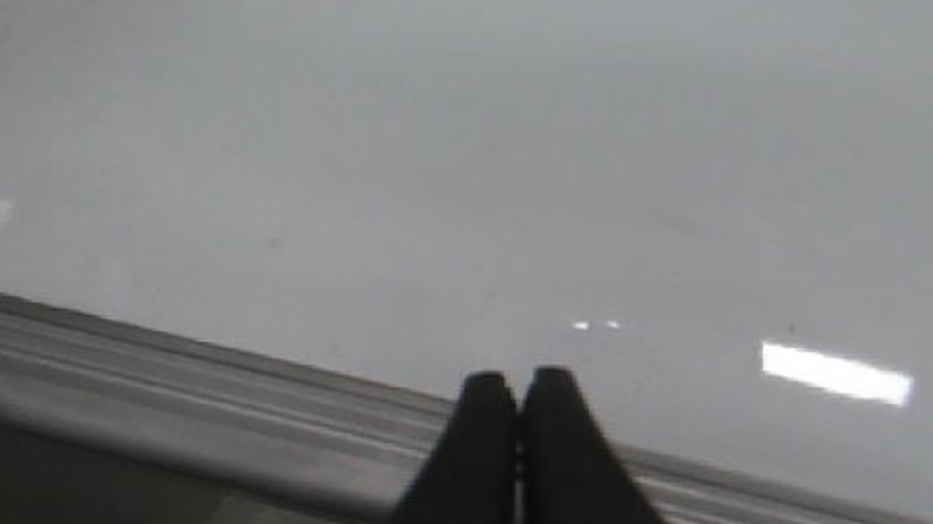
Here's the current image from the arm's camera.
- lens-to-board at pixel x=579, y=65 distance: 17.0 cm
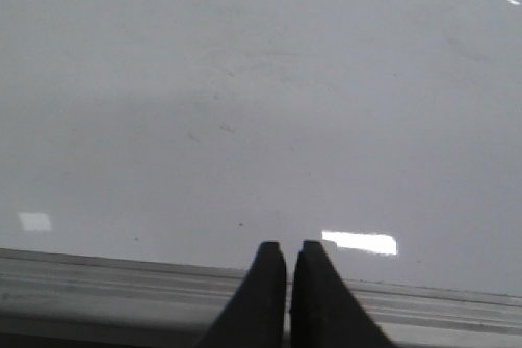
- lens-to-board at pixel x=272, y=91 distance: 19.8 cm
